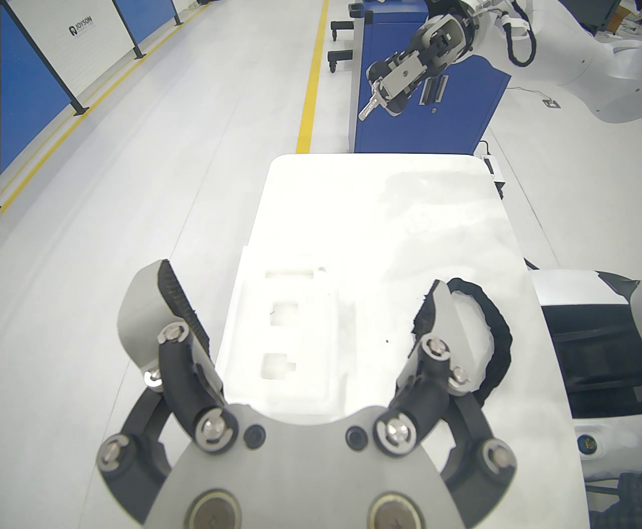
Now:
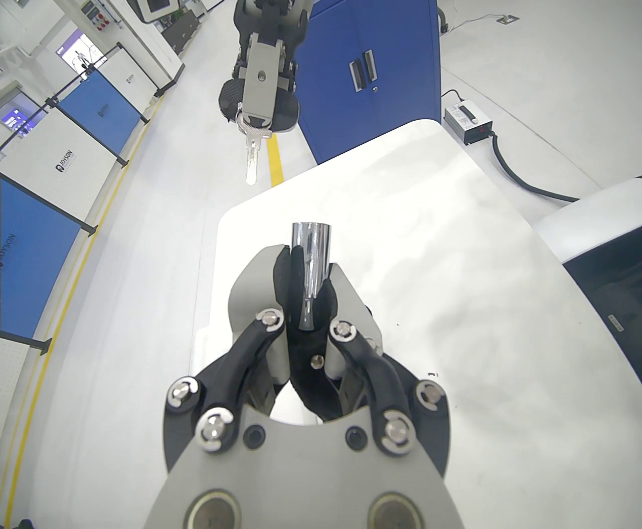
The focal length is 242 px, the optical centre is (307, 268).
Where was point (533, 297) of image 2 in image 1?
[513, 313]
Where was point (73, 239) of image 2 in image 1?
[58, 112]
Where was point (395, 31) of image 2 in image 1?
[474, 71]
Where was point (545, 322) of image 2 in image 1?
[516, 331]
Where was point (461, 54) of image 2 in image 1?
[502, 114]
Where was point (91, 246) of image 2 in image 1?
[74, 127]
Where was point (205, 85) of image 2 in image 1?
[257, 17]
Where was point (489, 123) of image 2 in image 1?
[502, 183]
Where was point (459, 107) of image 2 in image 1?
[484, 159]
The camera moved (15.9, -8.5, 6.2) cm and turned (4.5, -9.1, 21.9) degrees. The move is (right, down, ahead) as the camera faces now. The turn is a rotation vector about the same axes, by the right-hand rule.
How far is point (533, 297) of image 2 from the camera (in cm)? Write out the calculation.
Same point in image 1: (513, 313)
Lens distortion: too large to triangulate
Estimated depth ≈ 29.9 cm
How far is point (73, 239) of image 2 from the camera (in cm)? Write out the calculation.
Same point in image 1: (58, 112)
Lens distortion: too large to triangulate
Estimated depth ≈ 270.8 cm
